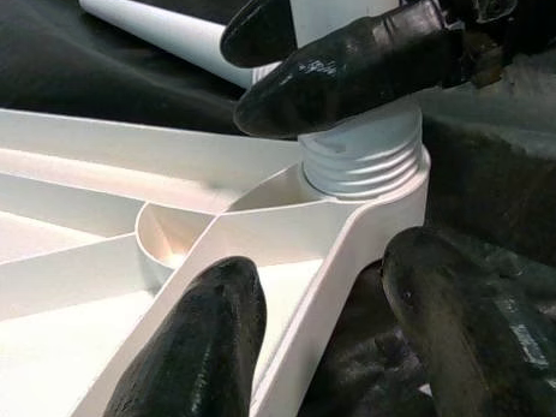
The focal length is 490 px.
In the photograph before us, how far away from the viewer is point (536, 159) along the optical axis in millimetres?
213

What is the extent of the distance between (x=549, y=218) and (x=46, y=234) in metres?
0.227

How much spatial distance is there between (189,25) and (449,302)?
304 millimetres

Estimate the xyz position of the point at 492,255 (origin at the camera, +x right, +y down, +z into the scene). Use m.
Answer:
(0.084, 0.018, 0.185)

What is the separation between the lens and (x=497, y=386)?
0.061 meters

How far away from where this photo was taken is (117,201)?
0.692 feet

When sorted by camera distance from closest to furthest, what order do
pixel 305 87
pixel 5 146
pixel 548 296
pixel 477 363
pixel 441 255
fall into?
1. pixel 477 363
2. pixel 441 255
3. pixel 305 87
4. pixel 548 296
5. pixel 5 146

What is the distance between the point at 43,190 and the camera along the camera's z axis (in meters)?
0.230

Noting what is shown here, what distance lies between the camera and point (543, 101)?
24.1 cm

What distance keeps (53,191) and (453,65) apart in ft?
0.606

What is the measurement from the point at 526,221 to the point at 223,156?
13.7 cm

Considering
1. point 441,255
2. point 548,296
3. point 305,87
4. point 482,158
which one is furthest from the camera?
point 482,158

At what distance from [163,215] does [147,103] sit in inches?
5.35

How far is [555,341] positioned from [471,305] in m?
0.012

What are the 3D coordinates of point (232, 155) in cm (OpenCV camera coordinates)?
(-2.2, -2.5, 23.1)

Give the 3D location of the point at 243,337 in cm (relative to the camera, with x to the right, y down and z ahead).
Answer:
(-0.6, 2.1, 7.9)

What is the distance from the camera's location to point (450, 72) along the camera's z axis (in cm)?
13.9

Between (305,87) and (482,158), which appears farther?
(482,158)

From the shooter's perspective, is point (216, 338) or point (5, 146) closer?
point (216, 338)

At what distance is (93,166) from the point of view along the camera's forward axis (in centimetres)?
28.0

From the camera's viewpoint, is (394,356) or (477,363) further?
(394,356)

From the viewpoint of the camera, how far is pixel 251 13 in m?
0.196

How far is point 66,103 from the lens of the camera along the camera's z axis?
33.1cm
